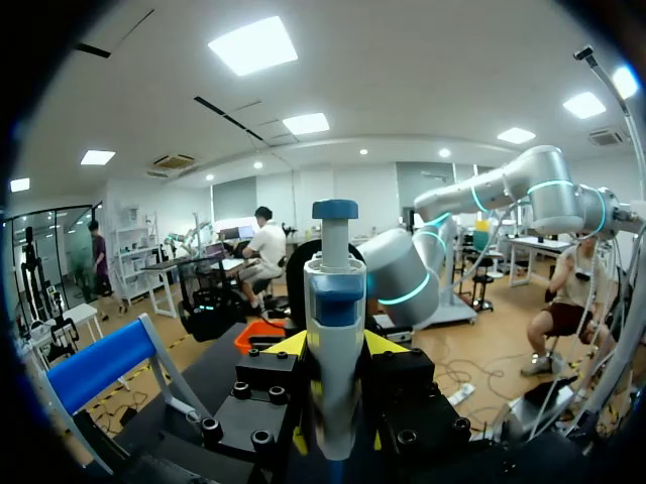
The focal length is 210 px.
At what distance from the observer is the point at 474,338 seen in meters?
1.62

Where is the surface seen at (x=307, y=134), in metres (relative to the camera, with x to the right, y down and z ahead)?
(-0.446, -2.026, 3.287)

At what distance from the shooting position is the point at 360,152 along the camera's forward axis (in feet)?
13.74

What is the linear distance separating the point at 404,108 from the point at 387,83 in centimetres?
71.2

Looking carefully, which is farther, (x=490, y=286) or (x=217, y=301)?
(x=490, y=286)

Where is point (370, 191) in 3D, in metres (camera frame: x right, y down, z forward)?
(0.938, -1.515, 5.138)

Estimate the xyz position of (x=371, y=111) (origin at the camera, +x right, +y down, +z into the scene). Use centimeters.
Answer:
(54.1, -196.7, 249.8)

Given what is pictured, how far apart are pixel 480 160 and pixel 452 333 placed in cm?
466.9

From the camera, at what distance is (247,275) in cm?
251.9

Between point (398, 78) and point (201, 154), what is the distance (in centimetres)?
352.1

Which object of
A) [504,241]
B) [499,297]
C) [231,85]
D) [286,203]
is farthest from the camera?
[286,203]

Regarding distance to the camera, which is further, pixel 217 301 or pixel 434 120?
pixel 434 120

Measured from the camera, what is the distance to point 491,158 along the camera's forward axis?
12.356ft

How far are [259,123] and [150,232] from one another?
352.6 centimetres

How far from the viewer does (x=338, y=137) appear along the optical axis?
347.3 centimetres

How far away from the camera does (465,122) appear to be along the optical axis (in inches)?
95.85

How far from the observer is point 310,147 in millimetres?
3656

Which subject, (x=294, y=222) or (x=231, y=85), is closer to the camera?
(x=231, y=85)

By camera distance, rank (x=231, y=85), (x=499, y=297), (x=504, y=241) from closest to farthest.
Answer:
(x=231, y=85)
(x=499, y=297)
(x=504, y=241)

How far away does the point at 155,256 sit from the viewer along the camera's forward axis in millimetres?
3613

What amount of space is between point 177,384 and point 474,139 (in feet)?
15.67

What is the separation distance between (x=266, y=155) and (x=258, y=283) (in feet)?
9.37

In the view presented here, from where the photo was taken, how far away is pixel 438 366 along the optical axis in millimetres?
1380
